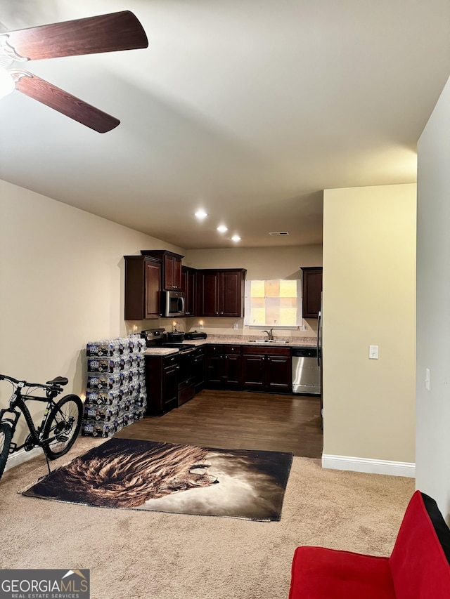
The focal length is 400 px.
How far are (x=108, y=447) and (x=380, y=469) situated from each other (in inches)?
112

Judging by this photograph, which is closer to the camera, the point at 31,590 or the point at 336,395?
the point at 31,590

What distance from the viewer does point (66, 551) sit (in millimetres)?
2572

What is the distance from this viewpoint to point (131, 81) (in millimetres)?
2098

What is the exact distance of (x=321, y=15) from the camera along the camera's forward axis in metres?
1.61

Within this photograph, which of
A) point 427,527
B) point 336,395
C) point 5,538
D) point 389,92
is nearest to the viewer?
point 427,527

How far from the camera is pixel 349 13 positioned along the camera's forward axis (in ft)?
5.24

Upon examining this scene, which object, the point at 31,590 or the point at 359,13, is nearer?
the point at 359,13

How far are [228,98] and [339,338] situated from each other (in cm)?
255

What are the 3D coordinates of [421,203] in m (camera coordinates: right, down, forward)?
(1.22, -0.60, 2.51)

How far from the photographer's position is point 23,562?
8.01ft

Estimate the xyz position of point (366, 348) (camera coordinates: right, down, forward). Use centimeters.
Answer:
(137, 48, 392)

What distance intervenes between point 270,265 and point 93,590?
6519mm

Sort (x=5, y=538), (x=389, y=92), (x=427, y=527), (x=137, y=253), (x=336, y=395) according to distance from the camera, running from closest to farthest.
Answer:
1. (x=427, y=527)
2. (x=389, y=92)
3. (x=5, y=538)
4. (x=336, y=395)
5. (x=137, y=253)

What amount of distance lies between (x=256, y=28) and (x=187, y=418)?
4.90 m

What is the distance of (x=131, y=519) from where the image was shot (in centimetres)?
299

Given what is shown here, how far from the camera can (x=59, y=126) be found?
2.66 metres

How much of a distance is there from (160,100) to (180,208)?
103 inches

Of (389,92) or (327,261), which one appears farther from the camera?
(327,261)

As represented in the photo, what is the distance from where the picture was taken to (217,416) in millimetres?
5832

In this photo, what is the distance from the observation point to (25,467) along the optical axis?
3.94 m

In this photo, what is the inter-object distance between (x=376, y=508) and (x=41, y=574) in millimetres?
2396

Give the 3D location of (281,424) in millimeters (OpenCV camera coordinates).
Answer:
(763, 1687, 5457)
